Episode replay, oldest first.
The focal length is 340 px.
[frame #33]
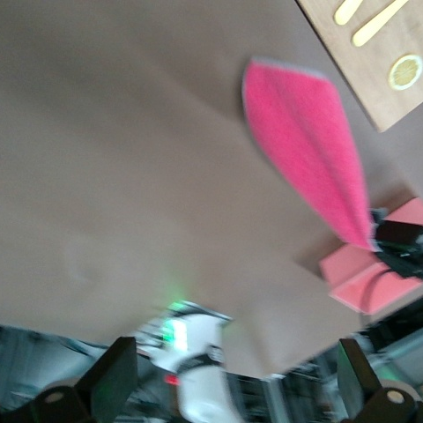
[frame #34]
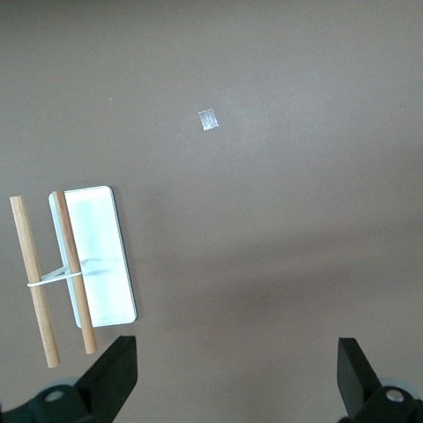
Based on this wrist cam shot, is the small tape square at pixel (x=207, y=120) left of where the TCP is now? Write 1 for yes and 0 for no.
1
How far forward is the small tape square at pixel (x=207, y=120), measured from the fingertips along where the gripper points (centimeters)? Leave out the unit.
40.3
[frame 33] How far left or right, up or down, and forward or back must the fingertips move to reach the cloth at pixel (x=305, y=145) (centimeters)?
right: 8.2; up: 13.9; forward: 39.8
